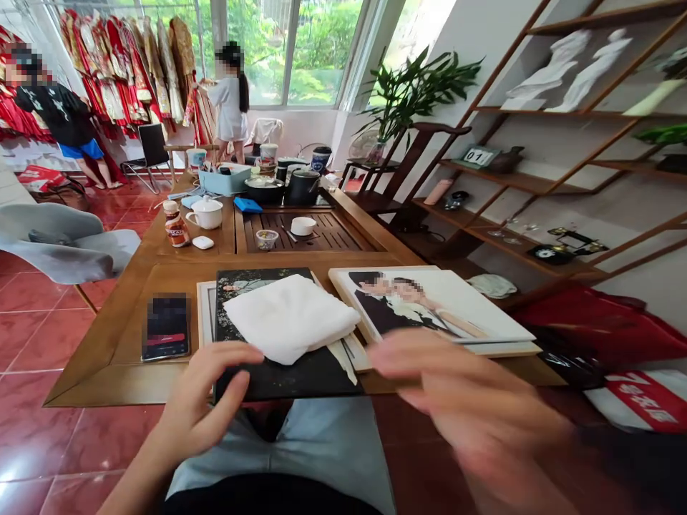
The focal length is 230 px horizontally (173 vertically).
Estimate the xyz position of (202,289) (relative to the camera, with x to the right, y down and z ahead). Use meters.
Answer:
(-0.269, 0.085, 0.397)

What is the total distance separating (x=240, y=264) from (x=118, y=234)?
3.149ft

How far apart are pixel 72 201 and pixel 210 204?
2.229 meters

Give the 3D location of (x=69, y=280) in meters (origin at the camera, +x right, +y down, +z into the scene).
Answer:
(-1.061, 0.121, 0.584)

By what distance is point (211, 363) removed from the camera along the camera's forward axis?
0.560 ft

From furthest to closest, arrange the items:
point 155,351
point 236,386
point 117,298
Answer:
1. point 117,298
2. point 155,351
3. point 236,386

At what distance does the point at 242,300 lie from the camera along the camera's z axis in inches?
13.72

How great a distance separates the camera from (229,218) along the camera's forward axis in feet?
2.400

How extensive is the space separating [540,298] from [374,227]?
139.4cm

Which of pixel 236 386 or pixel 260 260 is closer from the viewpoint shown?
pixel 236 386

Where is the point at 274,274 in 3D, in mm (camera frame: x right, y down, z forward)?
(-139, 48, 473)

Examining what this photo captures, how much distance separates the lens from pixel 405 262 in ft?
2.412

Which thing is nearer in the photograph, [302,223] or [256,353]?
[256,353]

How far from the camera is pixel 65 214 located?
26.29 inches

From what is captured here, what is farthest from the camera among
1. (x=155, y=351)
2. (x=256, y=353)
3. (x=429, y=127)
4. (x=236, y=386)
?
(x=429, y=127)

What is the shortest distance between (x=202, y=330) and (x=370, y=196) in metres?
2.011

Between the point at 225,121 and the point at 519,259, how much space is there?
2.829 metres

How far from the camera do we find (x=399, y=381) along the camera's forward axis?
155mm

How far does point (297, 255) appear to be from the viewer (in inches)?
24.92

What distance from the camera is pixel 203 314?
13.90 inches

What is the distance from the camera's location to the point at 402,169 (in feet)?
6.151

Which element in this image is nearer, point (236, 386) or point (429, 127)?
point (236, 386)

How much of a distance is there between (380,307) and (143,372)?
434mm
